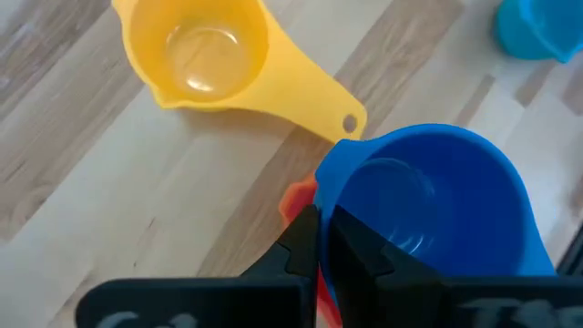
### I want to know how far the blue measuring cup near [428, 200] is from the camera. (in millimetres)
about 138 millimetres

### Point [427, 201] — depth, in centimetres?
about 13.8 centimetres

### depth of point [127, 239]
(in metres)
about 0.174 metres

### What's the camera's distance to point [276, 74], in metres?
about 0.151 metres

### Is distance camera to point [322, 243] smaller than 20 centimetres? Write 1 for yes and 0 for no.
1

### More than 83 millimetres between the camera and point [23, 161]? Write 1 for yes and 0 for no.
1

